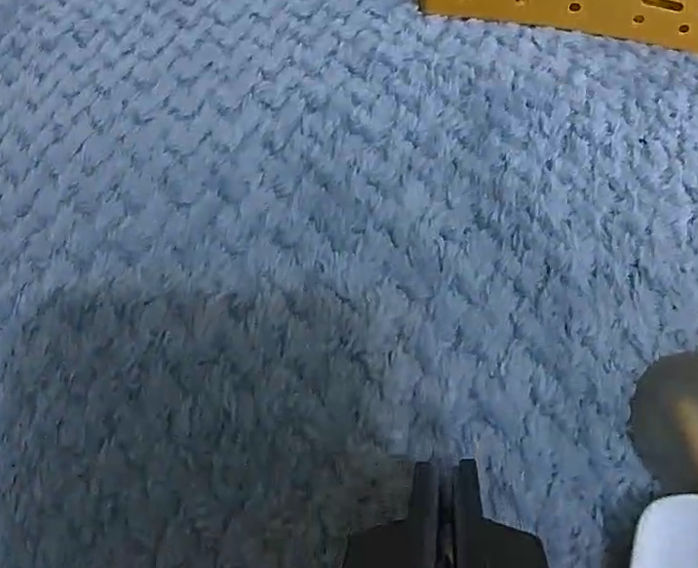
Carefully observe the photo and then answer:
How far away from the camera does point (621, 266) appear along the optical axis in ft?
0.52

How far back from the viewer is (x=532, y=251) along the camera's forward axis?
16.3 cm

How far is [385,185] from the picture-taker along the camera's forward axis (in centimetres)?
17.5

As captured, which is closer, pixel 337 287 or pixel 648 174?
pixel 337 287

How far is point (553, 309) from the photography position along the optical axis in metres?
0.15

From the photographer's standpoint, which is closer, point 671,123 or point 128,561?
point 128,561

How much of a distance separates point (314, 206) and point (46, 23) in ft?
0.55

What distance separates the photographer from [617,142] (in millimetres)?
188

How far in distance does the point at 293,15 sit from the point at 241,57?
0.03m

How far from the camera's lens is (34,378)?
14.2 centimetres

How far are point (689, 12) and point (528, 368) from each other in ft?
0.59

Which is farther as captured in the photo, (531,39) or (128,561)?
(531,39)

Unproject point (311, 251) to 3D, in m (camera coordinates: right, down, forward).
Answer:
(-0.010, -0.009, 0.162)

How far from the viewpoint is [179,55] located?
20.9 centimetres

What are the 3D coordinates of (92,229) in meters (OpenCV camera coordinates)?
(-0.076, -0.017, 0.166)

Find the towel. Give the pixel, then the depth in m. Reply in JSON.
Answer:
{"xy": [150, 150], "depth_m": 0.183}

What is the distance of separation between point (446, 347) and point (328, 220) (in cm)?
4.9

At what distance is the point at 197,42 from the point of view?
21.3cm
